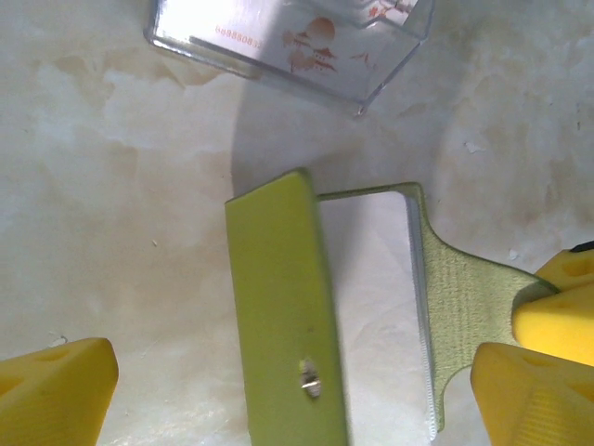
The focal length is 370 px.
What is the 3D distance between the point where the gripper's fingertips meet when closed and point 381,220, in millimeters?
65

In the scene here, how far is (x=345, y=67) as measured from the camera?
163mm

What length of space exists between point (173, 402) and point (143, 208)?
77 millimetres

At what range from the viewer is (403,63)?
156 mm

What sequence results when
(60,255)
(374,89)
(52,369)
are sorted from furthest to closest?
(374,89)
(60,255)
(52,369)

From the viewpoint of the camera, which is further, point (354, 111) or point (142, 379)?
point (354, 111)

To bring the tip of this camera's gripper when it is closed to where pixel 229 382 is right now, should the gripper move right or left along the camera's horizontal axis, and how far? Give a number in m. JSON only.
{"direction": "left", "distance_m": 0.026}

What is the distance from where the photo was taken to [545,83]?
251 millimetres

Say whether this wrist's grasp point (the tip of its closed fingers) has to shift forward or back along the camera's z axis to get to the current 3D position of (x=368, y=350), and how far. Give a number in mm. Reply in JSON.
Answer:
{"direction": "forward", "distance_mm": 46}

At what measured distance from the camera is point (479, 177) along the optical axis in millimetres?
219

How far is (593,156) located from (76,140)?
33.4cm

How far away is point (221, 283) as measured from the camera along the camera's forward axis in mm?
153

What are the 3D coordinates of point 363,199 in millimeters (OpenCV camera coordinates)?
(27, -10, 137)

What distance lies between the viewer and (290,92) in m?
0.171

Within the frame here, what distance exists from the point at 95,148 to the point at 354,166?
11.5cm

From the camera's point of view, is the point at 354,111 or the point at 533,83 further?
the point at 533,83

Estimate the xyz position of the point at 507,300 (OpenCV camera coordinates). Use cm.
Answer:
(7.9, 2.7, 13.3)

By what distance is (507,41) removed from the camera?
0.779 feet

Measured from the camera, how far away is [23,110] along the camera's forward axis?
129 mm

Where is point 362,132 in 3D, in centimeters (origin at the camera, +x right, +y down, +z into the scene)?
(3.7, -4.8, 18.7)

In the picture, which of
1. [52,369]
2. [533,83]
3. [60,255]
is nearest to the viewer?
[52,369]

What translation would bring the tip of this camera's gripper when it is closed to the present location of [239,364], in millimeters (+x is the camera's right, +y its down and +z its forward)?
(-22, 24, 61)

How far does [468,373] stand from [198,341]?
0.154 metres

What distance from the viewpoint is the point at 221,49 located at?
0.496 ft

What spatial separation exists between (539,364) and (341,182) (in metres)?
0.118

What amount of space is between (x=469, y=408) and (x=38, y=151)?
0.244 m

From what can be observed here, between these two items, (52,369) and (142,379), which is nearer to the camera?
(52,369)
